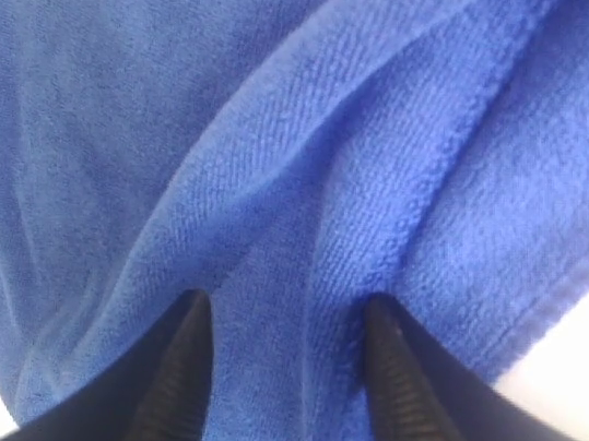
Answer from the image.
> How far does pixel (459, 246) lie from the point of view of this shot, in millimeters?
111 mm
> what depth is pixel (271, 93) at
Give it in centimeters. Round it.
11 cm
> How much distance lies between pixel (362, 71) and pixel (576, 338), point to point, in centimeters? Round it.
7 cm
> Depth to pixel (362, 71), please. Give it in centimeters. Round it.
10 cm
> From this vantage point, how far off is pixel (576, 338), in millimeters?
105 mm
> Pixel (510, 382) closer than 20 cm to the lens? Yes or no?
yes
